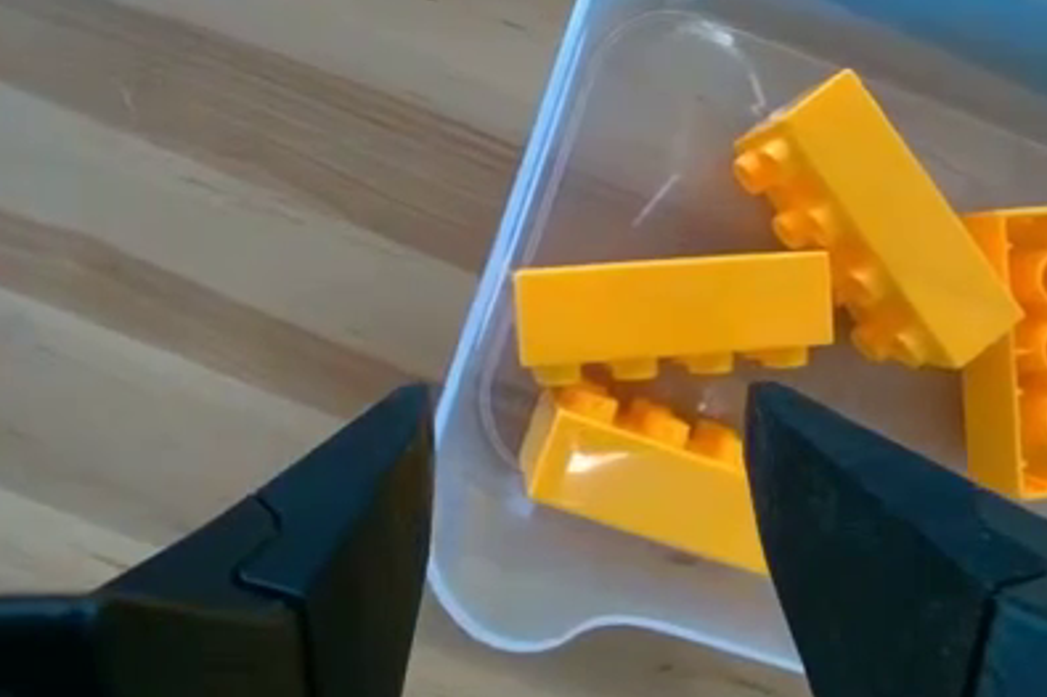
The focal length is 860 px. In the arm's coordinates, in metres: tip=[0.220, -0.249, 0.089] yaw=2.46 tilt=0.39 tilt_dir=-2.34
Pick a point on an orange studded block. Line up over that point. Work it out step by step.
Orange studded block: pixel (640, 470)
Where the gripper would land: (556, 376)
Error right in the picture ≈ 0.018 m
Error up in the picture ≈ -0.019 m
Picture right, in the arm's axes = (cos(yaw), sin(yaw)) = (cos(2.46), sin(2.46)) = (-0.777, 0.630)
Picture up, in the arm's axes = (-sin(yaw), cos(yaw)) = (-0.630, -0.777)
Move = error right × picture right + error up × picture up = 0.018 × (-0.777, 0.630) + (-0.019) × (-0.630, -0.777) = (-0.002, 0.026) m
Goal = tip + move = (0.220, -0.249) + (-0.002, 0.026) = (0.218, -0.223) m
Length of the move = √((-0.002)² + 0.026²) = 0.026 m
Lined up before moving (within 0.02 m)? 0.026 ≥ 0.02, so no
